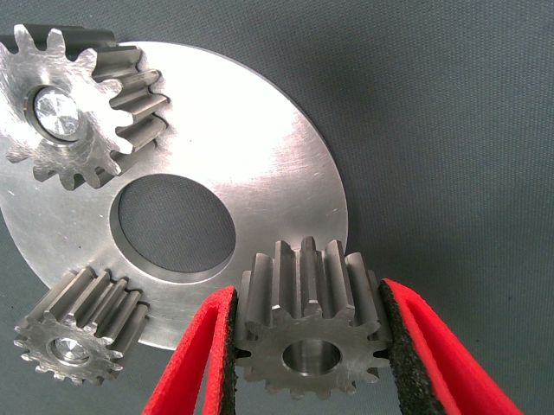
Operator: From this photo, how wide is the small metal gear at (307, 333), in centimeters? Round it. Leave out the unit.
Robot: 4
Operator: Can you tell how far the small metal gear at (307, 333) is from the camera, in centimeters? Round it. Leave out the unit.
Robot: 8
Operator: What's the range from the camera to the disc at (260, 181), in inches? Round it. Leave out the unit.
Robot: 5
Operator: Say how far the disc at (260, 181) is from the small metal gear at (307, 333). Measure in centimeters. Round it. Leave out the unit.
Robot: 6
